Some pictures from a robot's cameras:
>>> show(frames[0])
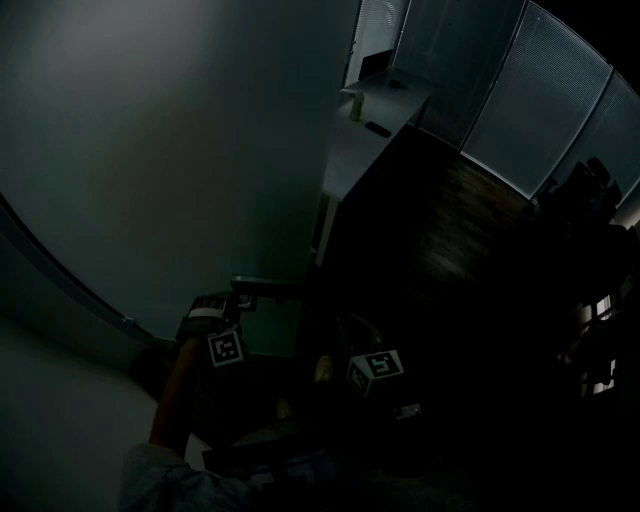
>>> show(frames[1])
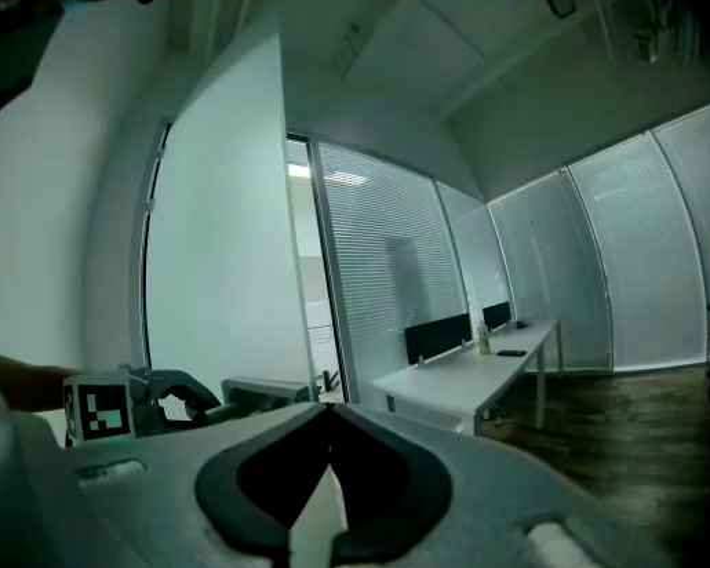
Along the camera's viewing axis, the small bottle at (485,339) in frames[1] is 1.18 m out.
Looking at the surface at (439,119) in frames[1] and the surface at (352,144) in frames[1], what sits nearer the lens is the surface at (352,144) in frames[1].
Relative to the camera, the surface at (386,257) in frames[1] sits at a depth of 1.35 m.
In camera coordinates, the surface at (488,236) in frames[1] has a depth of 2.32 m.
